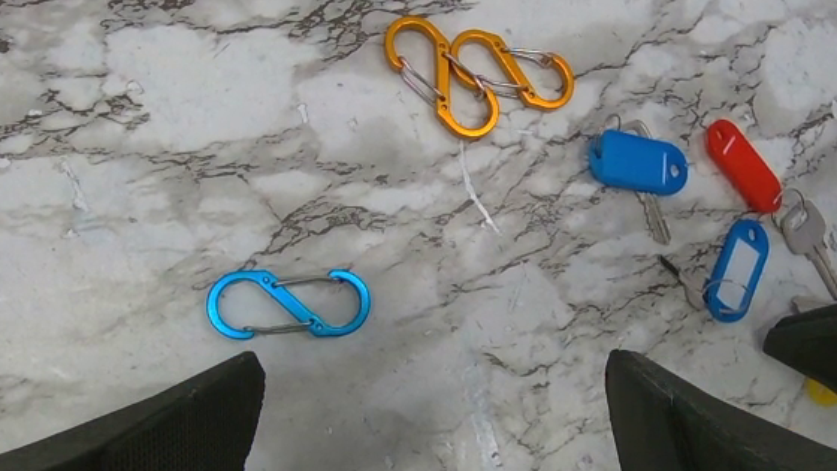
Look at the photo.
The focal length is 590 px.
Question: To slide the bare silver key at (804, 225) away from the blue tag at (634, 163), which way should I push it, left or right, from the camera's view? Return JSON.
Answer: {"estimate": "right"}

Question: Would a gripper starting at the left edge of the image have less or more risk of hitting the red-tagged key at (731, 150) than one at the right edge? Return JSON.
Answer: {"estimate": "less"}

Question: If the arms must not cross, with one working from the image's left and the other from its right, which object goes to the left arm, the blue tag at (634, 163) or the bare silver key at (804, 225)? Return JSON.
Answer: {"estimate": "the blue tag"}

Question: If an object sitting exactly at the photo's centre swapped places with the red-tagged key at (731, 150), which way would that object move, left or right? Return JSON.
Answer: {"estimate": "right"}

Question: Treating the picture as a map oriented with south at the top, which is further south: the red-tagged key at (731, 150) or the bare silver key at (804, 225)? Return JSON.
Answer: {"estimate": "the red-tagged key"}

